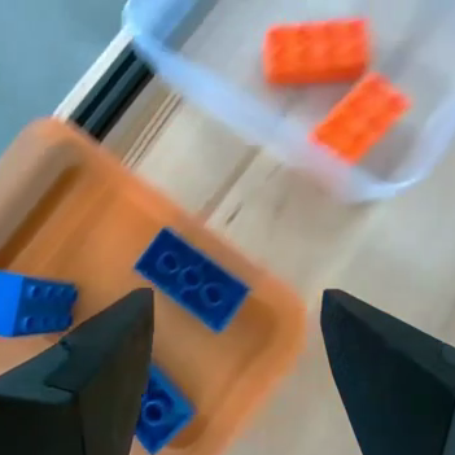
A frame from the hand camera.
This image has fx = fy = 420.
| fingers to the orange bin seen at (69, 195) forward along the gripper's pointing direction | 183 mm |
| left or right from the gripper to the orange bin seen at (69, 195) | left |
